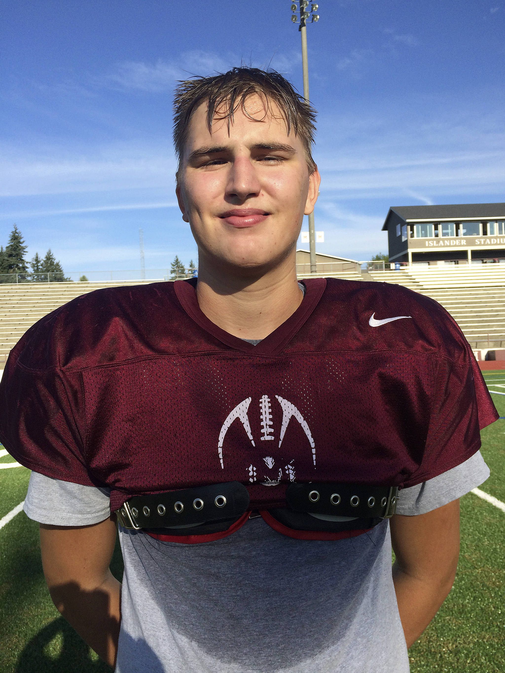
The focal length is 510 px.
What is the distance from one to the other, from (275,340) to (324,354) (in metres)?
0.11

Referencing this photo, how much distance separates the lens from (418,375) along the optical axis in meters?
1.05

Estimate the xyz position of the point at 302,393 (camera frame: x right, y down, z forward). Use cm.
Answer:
(10, 11, 103)

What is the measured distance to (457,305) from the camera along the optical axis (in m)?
19.9

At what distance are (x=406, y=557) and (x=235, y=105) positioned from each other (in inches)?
44.2

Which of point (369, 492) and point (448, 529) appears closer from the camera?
point (369, 492)

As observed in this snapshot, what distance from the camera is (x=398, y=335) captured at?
1125mm

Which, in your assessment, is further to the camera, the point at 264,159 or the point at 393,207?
the point at 393,207

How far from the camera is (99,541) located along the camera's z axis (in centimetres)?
114

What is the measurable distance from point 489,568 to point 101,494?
3038mm

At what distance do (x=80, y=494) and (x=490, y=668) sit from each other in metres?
2.27

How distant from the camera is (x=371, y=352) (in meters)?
1.09

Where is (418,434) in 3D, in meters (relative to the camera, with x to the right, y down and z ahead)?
(0.34, 0.20, 1.04)

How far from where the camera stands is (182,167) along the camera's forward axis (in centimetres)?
121

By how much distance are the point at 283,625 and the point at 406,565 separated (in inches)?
16.2

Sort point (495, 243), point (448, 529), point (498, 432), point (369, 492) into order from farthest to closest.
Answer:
1. point (495, 243)
2. point (498, 432)
3. point (448, 529)
4. point (369, 492)

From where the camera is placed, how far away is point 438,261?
97.5 ft

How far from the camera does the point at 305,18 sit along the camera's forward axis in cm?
1591

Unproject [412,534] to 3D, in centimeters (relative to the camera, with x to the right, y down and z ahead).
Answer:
(37, 46, 120)

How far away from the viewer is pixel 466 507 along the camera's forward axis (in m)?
4.20

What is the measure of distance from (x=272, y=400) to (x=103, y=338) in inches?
15.0

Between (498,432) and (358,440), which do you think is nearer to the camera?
(358,440)

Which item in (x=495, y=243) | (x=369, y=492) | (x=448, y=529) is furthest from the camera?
(x=495, y=243)
